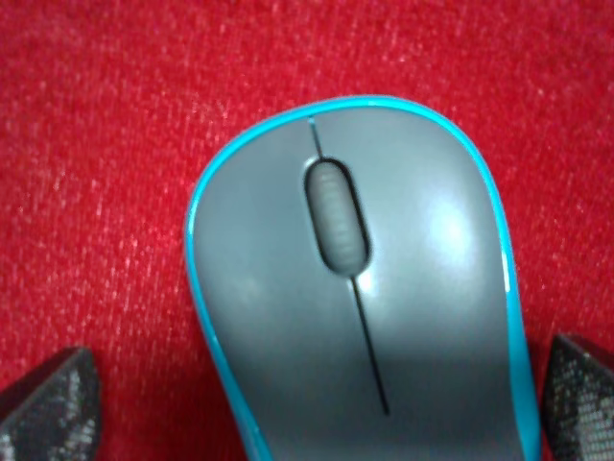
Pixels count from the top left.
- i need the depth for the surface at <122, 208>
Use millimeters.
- The estimated depth of the surface at <122, 208> from the camera is 120 millimeters.
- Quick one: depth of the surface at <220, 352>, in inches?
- The range from the camera to the surface at <220, 352> is 4.1 inches.
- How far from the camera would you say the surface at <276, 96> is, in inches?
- The z-distance from the camera to the surface at <276, 96> is 4.6 inches.
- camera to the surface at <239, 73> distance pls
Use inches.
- From the viewpoint of this photo, the surface at <239, 73> is 4.5 inches away.
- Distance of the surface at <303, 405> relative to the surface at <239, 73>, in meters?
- The distance from the surface at <239, 73> to the surface at <303, 405> is 0.064 meters.
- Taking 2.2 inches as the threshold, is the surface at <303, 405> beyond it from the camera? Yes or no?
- yes
